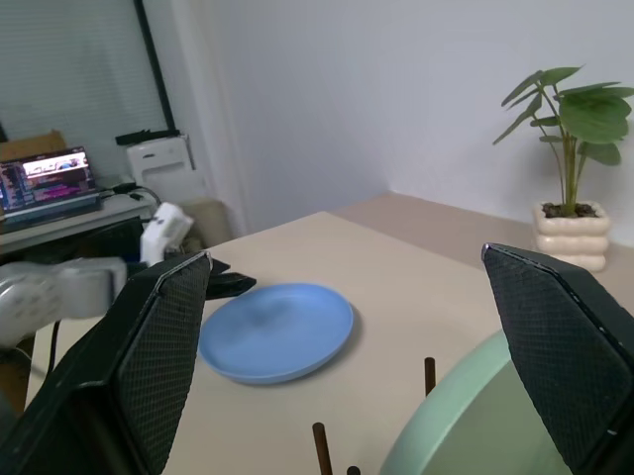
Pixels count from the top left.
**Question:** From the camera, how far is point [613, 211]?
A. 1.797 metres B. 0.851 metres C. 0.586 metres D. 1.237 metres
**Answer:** C. 0.586 metres

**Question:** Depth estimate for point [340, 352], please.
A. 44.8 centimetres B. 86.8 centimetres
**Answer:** A. 44.8 centimetres

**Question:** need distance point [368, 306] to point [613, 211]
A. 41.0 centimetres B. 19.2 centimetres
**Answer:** A. 41.0 centimetres

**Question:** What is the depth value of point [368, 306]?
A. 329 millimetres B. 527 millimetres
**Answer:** B. 527 millimetres

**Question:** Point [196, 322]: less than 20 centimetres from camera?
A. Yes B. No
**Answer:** A. Yes

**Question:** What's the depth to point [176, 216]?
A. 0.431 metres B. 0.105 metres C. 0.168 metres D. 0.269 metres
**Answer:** A. 0.431 metres

